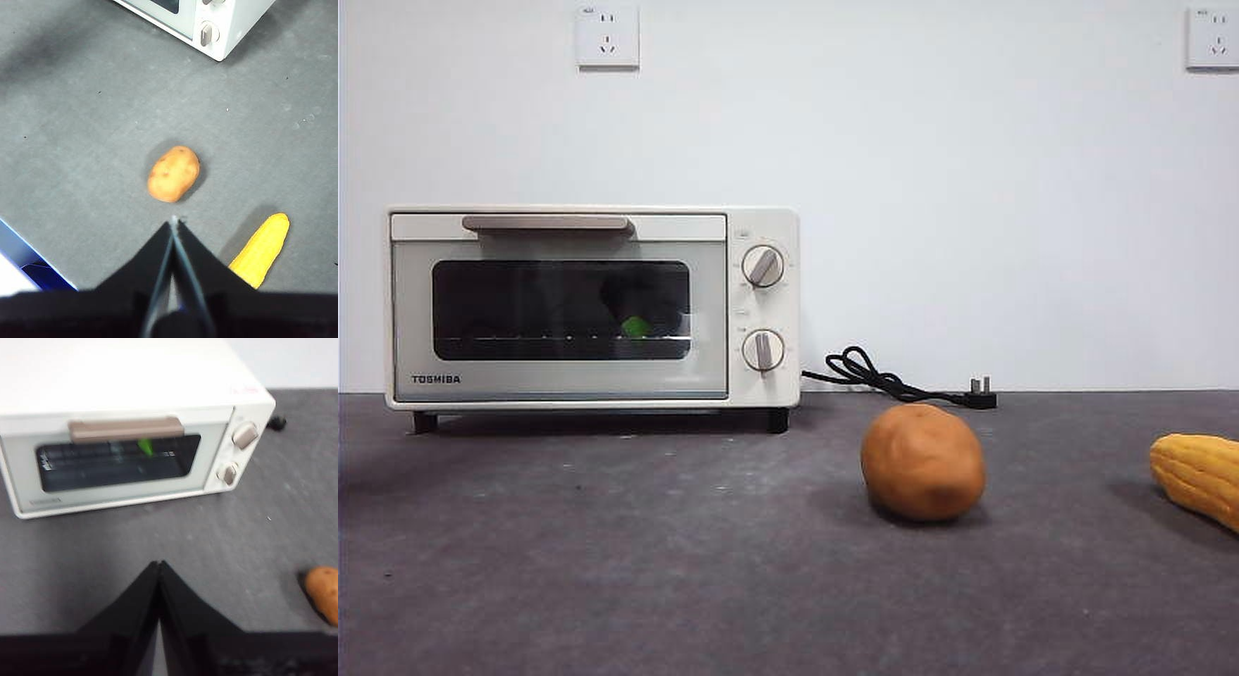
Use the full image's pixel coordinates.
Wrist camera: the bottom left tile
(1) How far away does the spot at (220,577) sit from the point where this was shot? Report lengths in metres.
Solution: 0.488 meters
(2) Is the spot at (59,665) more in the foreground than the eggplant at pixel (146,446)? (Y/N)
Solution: Y
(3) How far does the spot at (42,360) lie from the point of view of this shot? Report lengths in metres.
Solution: 0.401 meters
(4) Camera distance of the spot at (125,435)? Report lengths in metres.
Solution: 0.362 meters
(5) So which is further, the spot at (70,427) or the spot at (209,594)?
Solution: the spot at (209,594)
